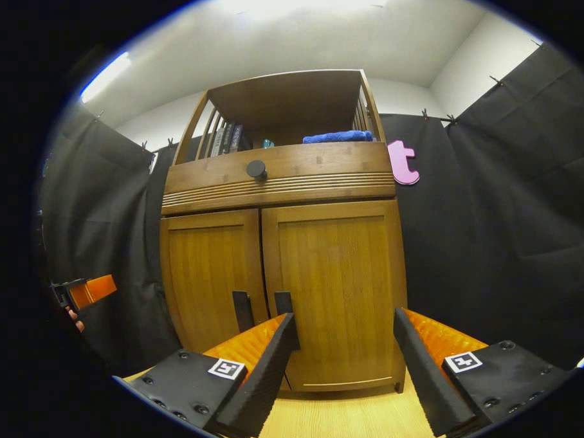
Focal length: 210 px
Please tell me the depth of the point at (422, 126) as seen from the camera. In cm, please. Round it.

94

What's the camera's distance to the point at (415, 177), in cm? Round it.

89

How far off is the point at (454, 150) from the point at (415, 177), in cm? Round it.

41

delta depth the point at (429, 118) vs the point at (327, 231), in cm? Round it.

56

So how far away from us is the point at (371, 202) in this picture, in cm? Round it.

38

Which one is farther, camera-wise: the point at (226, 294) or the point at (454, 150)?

point at (454, 150)

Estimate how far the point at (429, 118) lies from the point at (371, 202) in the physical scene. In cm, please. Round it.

114

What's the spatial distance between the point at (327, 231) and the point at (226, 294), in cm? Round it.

27

